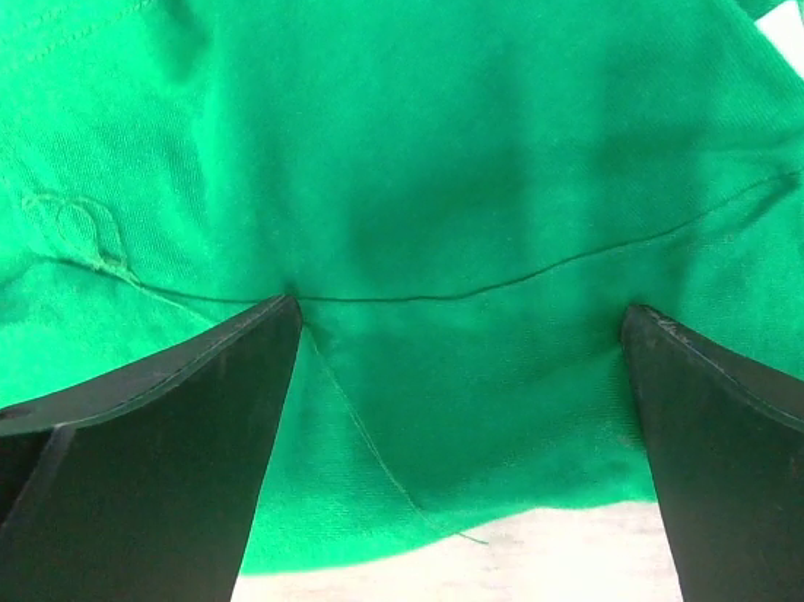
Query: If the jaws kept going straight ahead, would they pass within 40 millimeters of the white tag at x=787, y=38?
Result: No
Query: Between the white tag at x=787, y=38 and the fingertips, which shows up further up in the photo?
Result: The white tag at x=787, y=38
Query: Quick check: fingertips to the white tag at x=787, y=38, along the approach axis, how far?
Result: 0.040 meters
